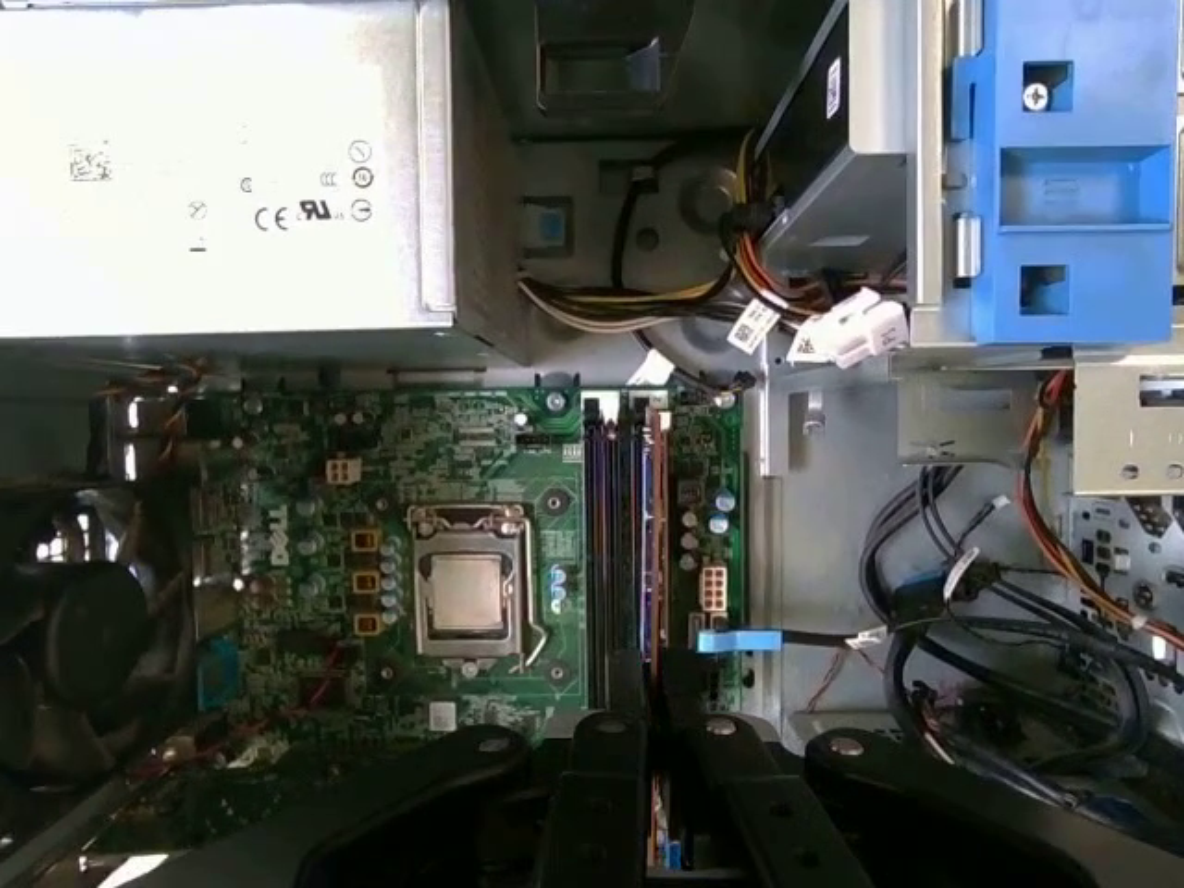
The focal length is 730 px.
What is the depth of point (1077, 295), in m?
0.157
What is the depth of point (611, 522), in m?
0.311
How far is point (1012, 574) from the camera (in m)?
0.333
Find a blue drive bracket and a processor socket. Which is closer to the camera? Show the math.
Blue drive bracket: at (1062, 110), depth: about 15.8 cm
Processor socket: at (470, 550), depth: about 31.5 cm
Depths: 15.8 < 31.5
Closer: blue drive bracket
